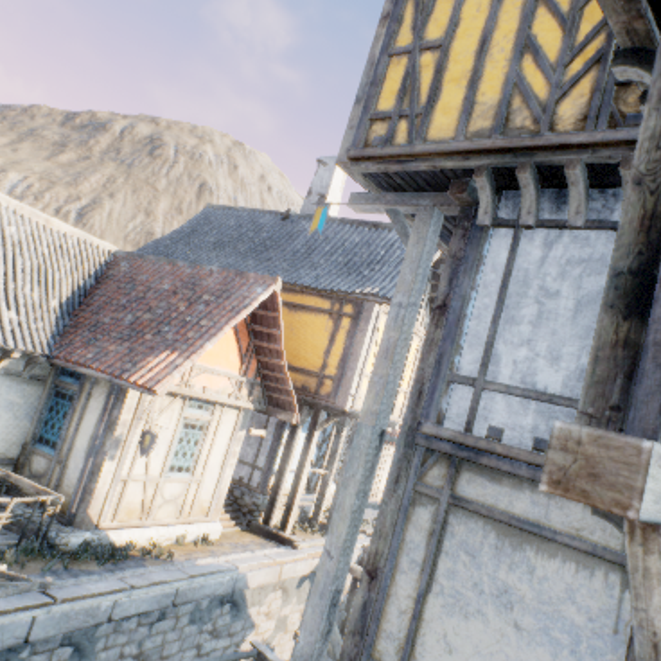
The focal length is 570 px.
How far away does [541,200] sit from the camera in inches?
237

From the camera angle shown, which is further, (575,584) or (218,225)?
(218,225)

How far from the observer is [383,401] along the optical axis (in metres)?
6.85

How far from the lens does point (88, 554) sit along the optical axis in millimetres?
11097

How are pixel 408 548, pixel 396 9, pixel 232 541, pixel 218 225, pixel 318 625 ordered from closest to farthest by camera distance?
pixel 408 548 < pixel 318 625 < pixel 396 9 < pixel 232 541 < pixel 218 225

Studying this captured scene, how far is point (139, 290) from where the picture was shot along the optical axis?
555 inches

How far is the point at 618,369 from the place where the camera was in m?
2.91

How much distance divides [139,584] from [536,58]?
1004cm

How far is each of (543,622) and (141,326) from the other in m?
10.2

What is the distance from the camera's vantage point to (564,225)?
5.74 meters

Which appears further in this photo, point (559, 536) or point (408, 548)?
point (408, 548)

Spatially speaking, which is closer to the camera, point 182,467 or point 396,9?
point 396,9

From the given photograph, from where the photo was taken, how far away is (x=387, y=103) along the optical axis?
277 inches

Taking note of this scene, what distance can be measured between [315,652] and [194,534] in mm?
8149

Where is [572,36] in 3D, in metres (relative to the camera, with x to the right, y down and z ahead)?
(2.46, -2.98, 5.63)

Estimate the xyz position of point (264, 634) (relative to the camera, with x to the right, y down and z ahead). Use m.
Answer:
(-1.52, 7.29, 14.00)

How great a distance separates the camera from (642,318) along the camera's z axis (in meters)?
2.89

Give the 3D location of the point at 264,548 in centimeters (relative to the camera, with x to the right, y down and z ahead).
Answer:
(-163, 558, 1495)

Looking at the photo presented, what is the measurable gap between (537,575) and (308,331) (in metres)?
11.9

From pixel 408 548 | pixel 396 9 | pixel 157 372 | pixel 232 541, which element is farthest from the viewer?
pixel 232 541

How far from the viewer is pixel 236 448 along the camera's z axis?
1493 cm

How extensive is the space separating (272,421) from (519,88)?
42.2ft

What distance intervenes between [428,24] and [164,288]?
902cm
